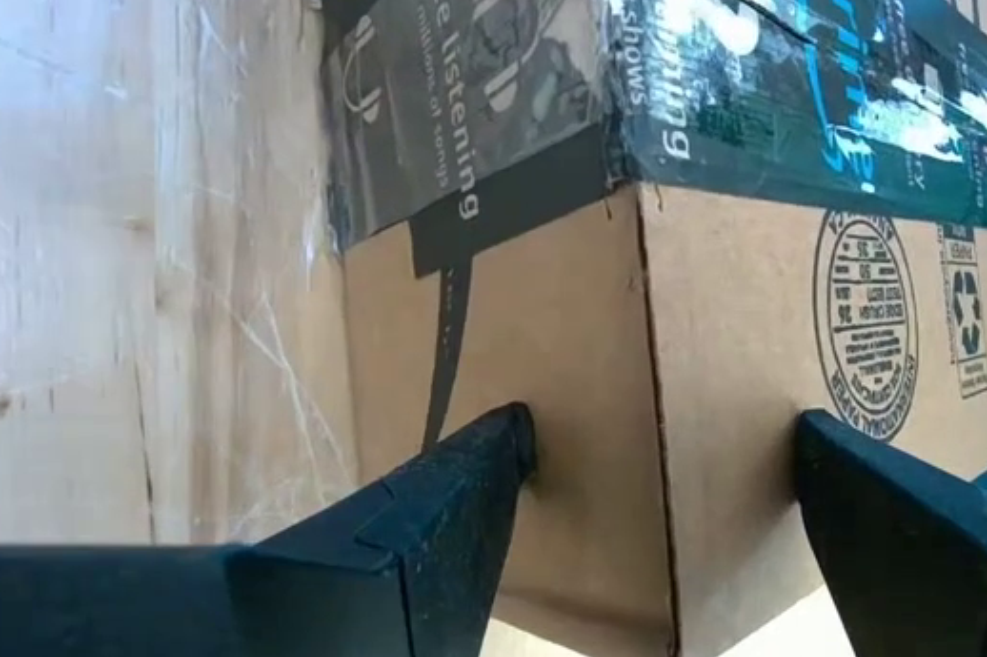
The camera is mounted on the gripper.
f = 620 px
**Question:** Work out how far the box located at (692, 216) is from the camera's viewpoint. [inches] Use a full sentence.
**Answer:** The camera depth at the box located at (692, 216) is 3.7 inches.

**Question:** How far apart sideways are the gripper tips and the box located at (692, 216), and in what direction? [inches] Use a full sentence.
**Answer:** I need to move sideways to line up with the box located at (692, 216), and the move is 0.2 inches right.

